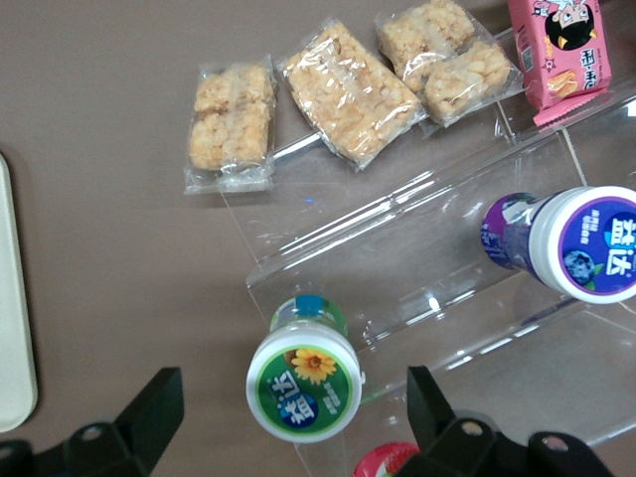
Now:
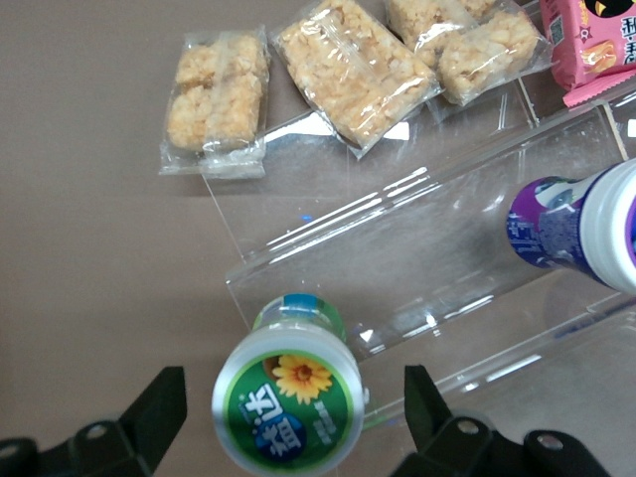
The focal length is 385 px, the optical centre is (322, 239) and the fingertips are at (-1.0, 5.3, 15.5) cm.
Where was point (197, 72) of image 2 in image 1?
[213, 101]
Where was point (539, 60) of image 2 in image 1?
[512, 85]
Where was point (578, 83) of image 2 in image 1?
[546, 106]
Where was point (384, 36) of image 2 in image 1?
[376, 66]
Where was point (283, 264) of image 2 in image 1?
[294, 270]
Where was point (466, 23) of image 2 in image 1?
[448, 54]
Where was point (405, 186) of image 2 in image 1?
[397, 198]
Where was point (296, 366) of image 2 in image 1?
[309, 357]
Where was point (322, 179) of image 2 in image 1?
[325, 191]
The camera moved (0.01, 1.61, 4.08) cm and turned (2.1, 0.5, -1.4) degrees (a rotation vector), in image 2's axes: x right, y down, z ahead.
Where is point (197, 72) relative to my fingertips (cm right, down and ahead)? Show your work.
In image 1: (213, 101)
Lens distortion: small
Without the rotation = (213, 101) rotated by (-2.1, -0.5, 1.4) degrees = (214, 114)
Shift in y = 114 - 72 = 42 px
Pixels from centre = 114 - 239 = -125 px
Depth = (focal length × move down - pixels from centre × move ahead) / shift = (385 × 1.61 - (-125) × 4.08) / 42 = (619.85 - (-510)) / 42 = 1129.85 / 42 = 26.9 cm
Right of the camera = (x - centre x) × depth / focal length = (197 - 322) × 26.9 / 385 = -8.7 cm
Down from the camera = (y - centre y) × depth / focal length = (72 - 239) × 26.9 / 385 = -11.7 cm
From the fingertips = (right, down, depth) - fingertips = (-8.7, -11.7, 26.9) - (-1.0, 5.3, 15.5) = (-7.7, -17.0, 11.4) cm
Between the fingers? no
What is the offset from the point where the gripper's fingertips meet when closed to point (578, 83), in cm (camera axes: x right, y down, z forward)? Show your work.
In image 1: (546, 106)
Lens distortion: small
Without the rotation = (546, 106) rotated by (-2.1, -0.5, 1.4) degrees = (542, 128)
Shift in y = 128 - 83 = 45 px
Pixels from centre = 128 - 239 = -111 px
Depth = (focal length × move down - pixels from centre × move ahead) / shift = (385 × 1.61 - (-111) × 4.08) / 45 = (619.85 - (-452.88)) / 45 = 1072.73 / 45 = 23.8 cm
Right of the camera ≈ 16.1 cm
Down from the camera ≈ -9.8 cm
From the fingertips = (right, down, depth) - fingertips = (16.1, -9.8, 23.8) - (-1.0, 5.3, 15.5) = (17.1, -15.1, 8.3) cm
Between the fingers? no
